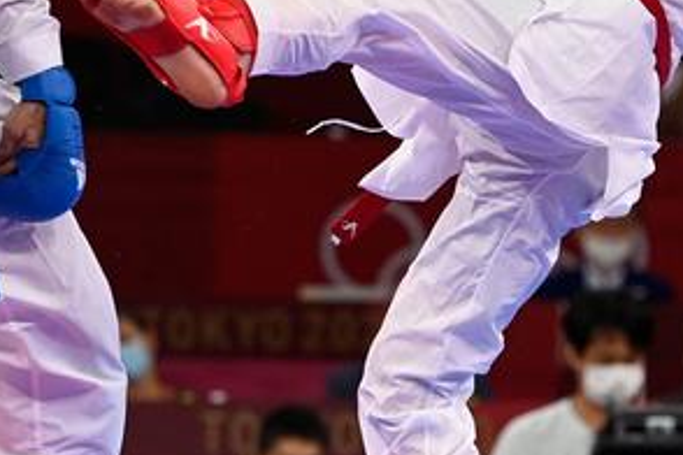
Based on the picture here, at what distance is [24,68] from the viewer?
30.4ft

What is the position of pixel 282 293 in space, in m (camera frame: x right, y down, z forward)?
(-0.20, 0.22, 19.22)

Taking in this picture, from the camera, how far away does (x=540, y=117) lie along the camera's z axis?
9211mm

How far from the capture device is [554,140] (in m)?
9.40

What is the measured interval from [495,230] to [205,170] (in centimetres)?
946

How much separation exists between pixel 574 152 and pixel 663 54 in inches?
10.7

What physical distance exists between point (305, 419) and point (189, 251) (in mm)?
3889

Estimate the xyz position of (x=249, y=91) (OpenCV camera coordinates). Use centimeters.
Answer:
(-31, -46, 1972)

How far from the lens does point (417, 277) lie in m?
9.68

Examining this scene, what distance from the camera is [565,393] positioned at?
56.4 feet

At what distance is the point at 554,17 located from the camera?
9246 millimetres

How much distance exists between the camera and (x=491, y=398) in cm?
1724

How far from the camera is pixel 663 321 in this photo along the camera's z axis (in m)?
17.2

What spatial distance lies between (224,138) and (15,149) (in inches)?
391

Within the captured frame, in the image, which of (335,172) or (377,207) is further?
(335,172)

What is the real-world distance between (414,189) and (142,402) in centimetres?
579

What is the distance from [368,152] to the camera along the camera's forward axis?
62.5 ft

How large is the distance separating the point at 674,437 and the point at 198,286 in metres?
6.67

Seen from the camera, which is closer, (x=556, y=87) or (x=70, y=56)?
(x=556, y=87)

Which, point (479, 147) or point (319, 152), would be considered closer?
point (479, 147)

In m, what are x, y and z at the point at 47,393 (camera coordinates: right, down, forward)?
(-0.47, 0.27, 9.28)
